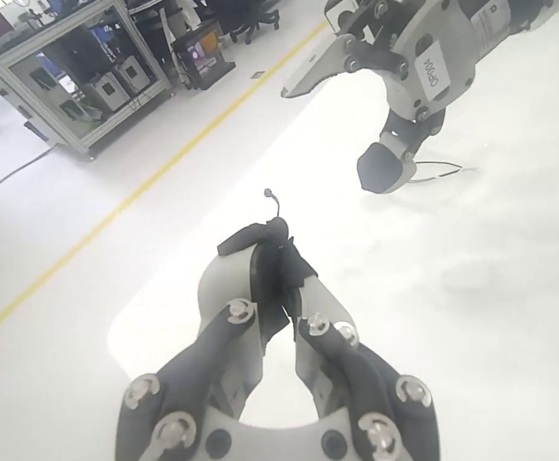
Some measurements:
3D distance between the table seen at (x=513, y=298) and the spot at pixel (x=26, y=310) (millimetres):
2297
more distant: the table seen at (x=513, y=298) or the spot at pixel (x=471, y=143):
spot at pixel (x=471, y=143)
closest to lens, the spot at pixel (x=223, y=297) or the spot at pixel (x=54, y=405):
spot at pixel (x=223, y=297)
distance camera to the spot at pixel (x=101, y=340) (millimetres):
1297
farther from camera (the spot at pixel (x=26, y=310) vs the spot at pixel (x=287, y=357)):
spot at pixel (x=26, y=310)
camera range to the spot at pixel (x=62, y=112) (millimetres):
2577
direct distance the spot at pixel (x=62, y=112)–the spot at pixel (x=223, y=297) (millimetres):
3338
